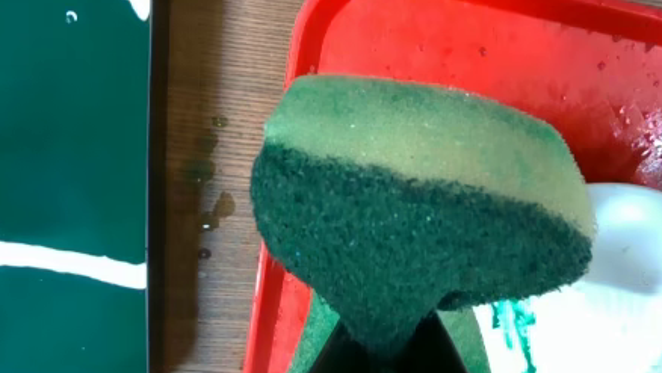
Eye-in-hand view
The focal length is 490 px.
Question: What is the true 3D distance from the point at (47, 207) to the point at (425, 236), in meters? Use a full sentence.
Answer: The point at (47, 207) and the point at (425, 236) are 0.255 m apart.

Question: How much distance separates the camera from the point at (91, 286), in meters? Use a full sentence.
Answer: Looking through the camera, the point at (91, 286) is about 0.284 m away.

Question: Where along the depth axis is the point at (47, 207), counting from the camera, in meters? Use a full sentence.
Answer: The point at (47, 207) lies at roughly 0.268 m from the camera.

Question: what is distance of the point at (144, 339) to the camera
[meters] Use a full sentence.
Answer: The estimated depth of the point at (144, 339) from the camera is 0.297 m.

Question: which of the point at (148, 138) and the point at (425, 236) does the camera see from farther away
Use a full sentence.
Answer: Depth comparison of the point at (148, 138) and the point at (425, 236): the farther is the point at (148, 138).

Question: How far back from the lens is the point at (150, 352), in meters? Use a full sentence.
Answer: The camera sees the point at (150, 352) at a depth of 0.279 m.

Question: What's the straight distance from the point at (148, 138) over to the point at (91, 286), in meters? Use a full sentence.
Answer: A string stretched from the point at (148, 138) to the point at (91, 286) would measure 0.099 m.

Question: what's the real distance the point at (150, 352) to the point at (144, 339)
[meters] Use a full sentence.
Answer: Measured point to point, the point at (150, 352) and the point at (144, 339) are 0.020 m apart.

